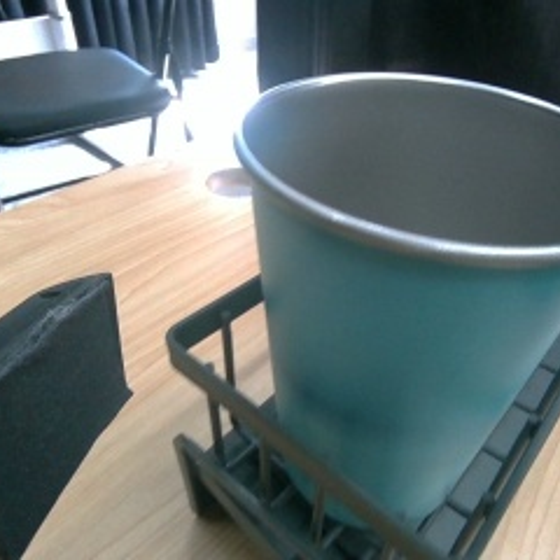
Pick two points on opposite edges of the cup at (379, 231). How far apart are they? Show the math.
Real span ≈ 7.9 cm
Opposite edges: (240, 126), (542, 354)
Span in the image = √((542 - 240)² + (354 - 126)²) = 378 px
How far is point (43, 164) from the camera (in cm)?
168.3
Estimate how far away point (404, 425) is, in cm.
10.9
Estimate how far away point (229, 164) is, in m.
0.44
